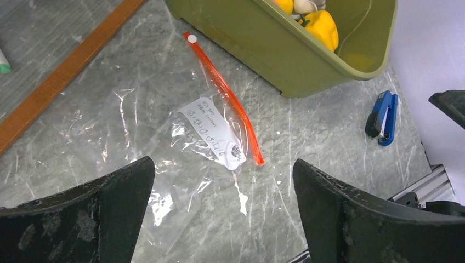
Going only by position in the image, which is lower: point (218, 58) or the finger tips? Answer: the finger tips
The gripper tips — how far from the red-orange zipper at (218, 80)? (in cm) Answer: 29.7 cm
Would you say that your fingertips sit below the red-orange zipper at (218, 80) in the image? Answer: yes
